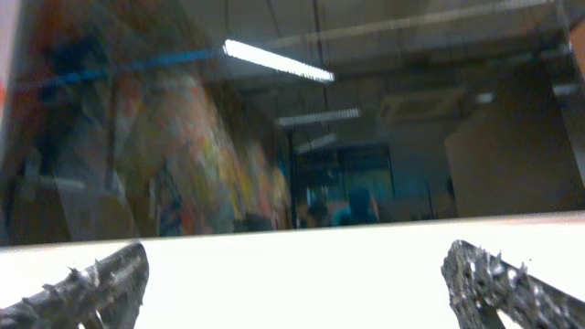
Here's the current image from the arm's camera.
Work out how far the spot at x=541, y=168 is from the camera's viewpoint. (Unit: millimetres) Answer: approximately 891 millimetres
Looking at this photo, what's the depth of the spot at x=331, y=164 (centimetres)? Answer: approximately 225.3 centimetres
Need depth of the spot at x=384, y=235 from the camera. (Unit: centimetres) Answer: approximately 64.3 centimetres
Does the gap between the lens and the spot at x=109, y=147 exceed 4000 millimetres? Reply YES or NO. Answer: NO
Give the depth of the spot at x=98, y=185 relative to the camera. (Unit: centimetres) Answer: approximately 189.5 centimetres
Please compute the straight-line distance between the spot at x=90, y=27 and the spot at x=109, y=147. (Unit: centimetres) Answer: approximately 81.6 centimetres
